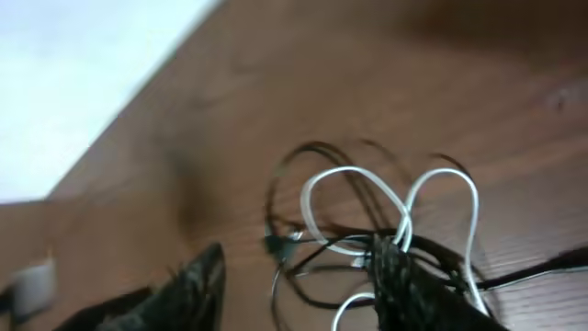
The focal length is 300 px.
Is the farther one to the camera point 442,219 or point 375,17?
point 375,17

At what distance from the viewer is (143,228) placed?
20.12 inches

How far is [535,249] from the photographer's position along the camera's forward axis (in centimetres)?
20.9

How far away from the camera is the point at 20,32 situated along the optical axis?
1.111 ft

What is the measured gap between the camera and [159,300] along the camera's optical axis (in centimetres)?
6.4

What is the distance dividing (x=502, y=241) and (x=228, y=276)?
310mm

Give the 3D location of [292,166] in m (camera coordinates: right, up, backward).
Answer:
(0.001, -0.003, -0.325)

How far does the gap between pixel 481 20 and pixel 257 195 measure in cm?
26.9

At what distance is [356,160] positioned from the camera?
0.929 ft

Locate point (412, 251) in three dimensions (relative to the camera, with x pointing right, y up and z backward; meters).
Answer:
(0.105, -0.076, -0.257)

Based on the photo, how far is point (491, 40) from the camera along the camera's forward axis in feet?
0.713

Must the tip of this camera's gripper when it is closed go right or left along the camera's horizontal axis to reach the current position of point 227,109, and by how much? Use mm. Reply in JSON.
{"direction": "left", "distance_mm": 81}

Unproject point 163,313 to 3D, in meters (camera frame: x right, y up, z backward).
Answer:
(-0.026, -0.030, -0.060)

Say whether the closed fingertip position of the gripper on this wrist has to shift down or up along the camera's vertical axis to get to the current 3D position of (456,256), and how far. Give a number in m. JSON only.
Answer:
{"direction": "down", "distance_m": 0.040}

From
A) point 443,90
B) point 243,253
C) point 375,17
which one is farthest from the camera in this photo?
point 243,253

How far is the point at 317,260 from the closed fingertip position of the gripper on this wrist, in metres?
0.230

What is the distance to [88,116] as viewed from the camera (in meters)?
0.531

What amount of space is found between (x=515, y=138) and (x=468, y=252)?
0.305 feet

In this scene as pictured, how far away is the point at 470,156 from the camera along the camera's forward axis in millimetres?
229

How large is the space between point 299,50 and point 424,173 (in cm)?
17.5

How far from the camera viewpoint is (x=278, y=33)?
0.327 m

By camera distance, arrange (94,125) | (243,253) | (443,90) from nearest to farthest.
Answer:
(443,90), (243,253), (94,125)

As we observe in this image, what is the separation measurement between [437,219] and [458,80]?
11.2cm

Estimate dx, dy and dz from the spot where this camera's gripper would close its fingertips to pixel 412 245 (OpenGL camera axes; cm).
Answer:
(10.5, -3.6, -16.2)

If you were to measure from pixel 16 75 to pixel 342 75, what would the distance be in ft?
1.408

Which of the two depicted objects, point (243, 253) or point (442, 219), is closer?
point (442, 219)

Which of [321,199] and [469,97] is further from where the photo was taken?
[321,199]
